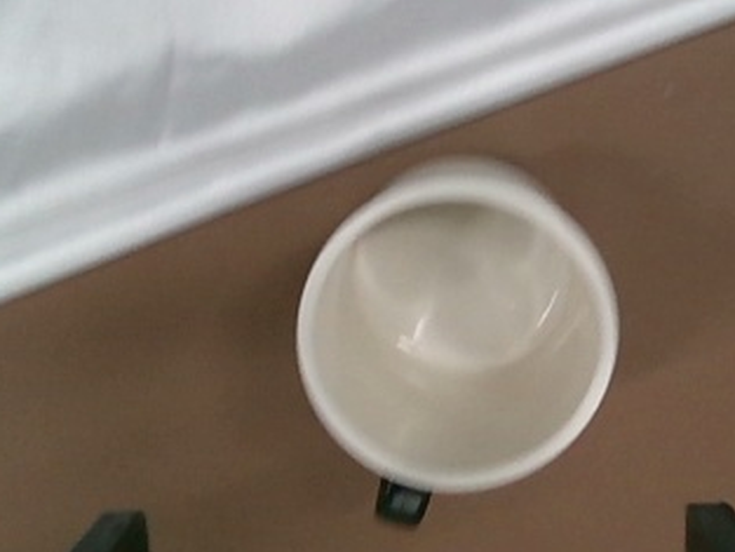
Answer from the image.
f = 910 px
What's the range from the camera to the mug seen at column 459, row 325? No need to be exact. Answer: 34 centimetres
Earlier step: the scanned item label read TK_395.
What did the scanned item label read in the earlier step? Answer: The scanned item label read TK_395.
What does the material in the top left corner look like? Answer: Smooth with soft folds
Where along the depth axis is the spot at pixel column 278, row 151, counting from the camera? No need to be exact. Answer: 34 centimetres
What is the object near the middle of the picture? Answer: An empty mug
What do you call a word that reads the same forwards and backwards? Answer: A word that reads the same both ways is called a palindrome.
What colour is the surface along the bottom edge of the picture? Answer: The surface there is brown.
